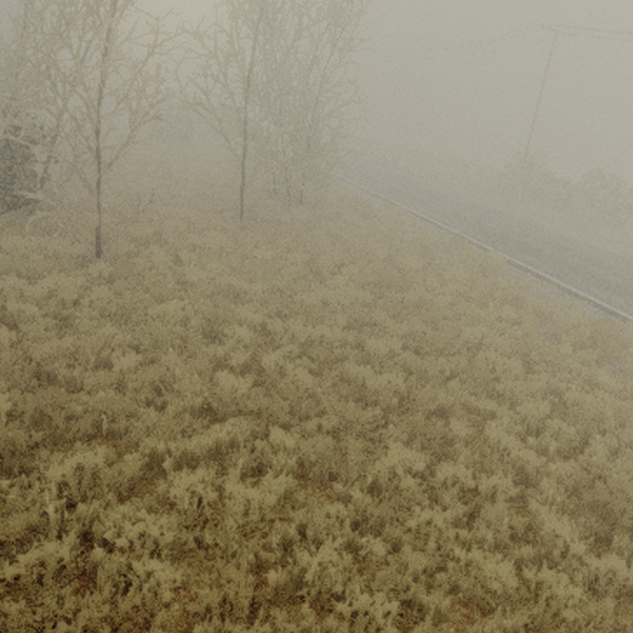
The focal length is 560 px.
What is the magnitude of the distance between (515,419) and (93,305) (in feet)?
26.6

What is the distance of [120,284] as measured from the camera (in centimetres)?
1250

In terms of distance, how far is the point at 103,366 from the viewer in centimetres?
987

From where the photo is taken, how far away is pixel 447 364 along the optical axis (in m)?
10.6

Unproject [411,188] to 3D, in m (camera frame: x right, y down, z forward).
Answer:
(5.83, -7.86, 32.77)

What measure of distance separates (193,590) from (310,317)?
6173 mm

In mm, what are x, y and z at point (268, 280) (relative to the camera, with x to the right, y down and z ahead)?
(-1067, -920, 13545)

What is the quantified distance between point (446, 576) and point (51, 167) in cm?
2336

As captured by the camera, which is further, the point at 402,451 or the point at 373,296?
the point at 373,296

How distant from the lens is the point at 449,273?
15661mm

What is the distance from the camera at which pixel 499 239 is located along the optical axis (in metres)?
22.3

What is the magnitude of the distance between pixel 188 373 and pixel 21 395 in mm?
2243

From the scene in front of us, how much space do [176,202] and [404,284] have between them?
990cm

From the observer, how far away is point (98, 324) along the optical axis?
10.8 metres

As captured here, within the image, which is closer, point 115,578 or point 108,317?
point 115,578

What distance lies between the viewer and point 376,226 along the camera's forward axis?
21036 mm

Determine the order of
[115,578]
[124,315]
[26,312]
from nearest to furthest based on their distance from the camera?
1. [115,578]
2. [26,312]
3. [124,315]

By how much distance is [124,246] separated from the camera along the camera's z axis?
14711 mm

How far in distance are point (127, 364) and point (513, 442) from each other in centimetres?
598

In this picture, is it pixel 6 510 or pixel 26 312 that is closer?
pixel 6 510

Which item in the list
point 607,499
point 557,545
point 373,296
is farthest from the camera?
point 373,296

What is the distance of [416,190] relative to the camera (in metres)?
32.4

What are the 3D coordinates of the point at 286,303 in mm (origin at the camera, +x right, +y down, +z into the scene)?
(-616, -362, 12816)
